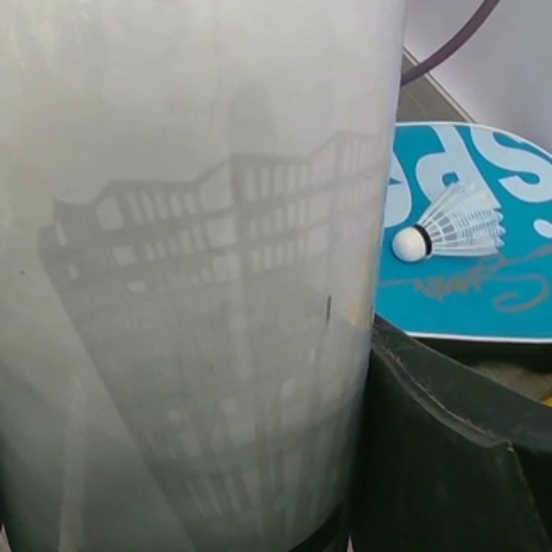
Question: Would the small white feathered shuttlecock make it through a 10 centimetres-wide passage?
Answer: Yes

